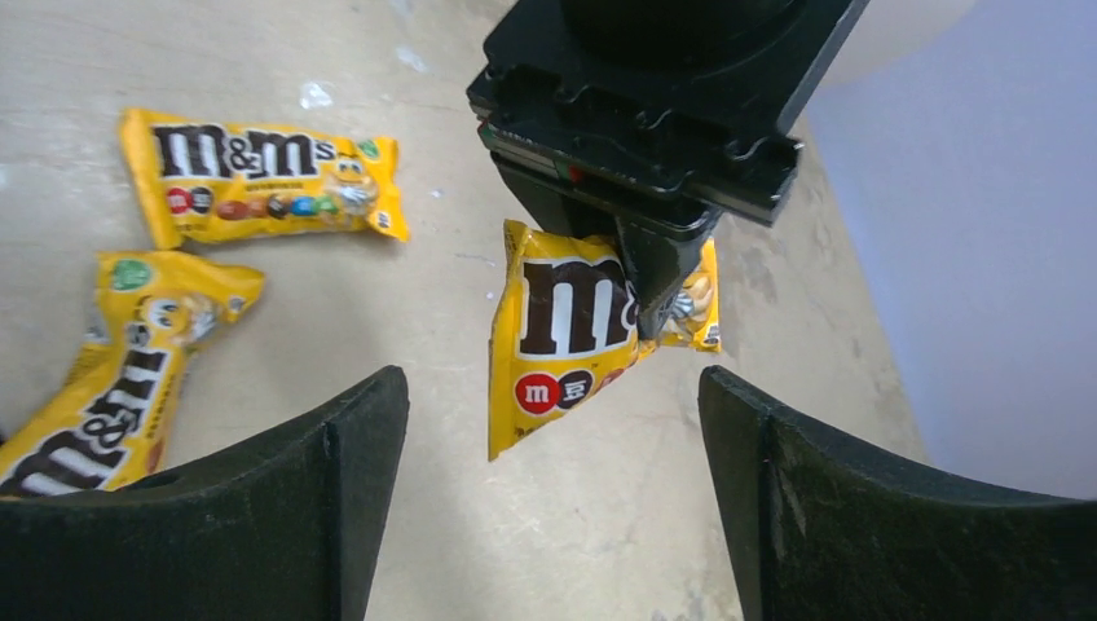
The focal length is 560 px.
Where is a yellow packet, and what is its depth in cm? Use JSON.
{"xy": [234, 180], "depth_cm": 26.9}
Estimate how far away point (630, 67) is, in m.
0.12
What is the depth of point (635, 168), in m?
0.12
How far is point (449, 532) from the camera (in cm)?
32.0
